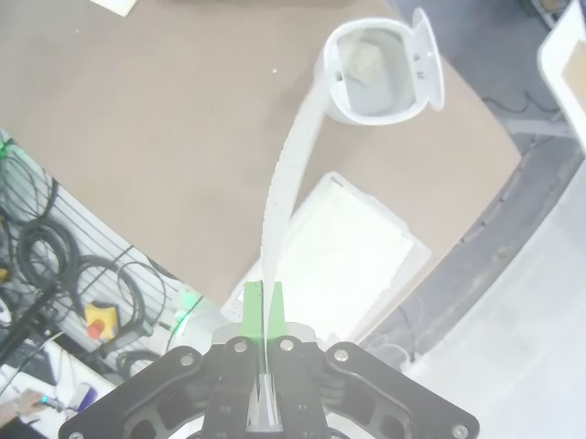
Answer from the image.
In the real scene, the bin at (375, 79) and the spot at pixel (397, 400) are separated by 473 mm, point to point.
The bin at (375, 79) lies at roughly 457 mm from the camera.
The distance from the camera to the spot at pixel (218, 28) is 448 mm.
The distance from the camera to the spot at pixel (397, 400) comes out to 81 mm.
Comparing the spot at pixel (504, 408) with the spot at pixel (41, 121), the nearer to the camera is the spot at pixel (41, 121).
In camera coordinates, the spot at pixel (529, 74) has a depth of 1285 mm.
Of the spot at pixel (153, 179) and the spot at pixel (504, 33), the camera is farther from the spot at pixel (504, 33).
